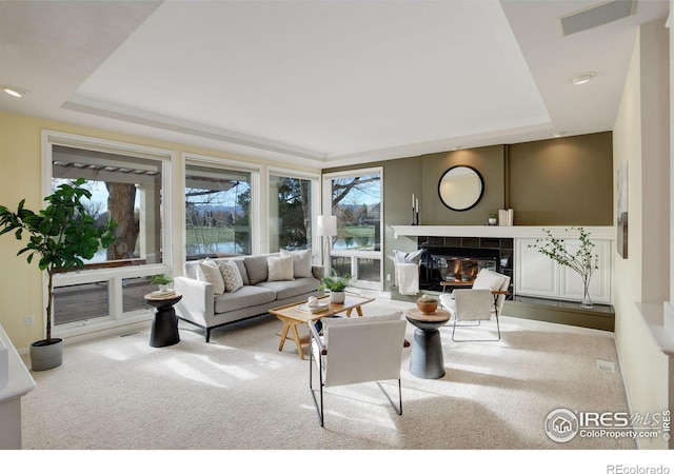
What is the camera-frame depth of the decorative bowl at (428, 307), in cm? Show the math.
Edge pixels: (416, 305), (438, 305)
Actual size across the view ≈ 19.4 cm
Size in the image = 438 - 416 = 22 px
Focal length ≈ 350 px
Depth = focal length · actual size / size in the image = 350 · 19.4 / 22 = 308.6 cm
